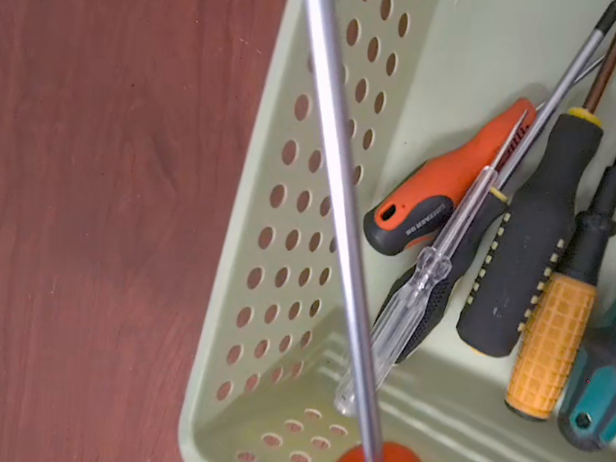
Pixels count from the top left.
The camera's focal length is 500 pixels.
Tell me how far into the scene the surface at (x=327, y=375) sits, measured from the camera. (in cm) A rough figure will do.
25 cm.

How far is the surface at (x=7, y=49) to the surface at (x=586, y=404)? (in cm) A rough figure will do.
41 cm.

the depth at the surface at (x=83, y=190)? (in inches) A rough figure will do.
14 in.

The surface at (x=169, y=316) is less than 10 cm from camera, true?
No.

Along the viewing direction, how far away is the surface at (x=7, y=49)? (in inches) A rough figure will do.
16 in.

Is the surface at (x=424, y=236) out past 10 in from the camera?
No.

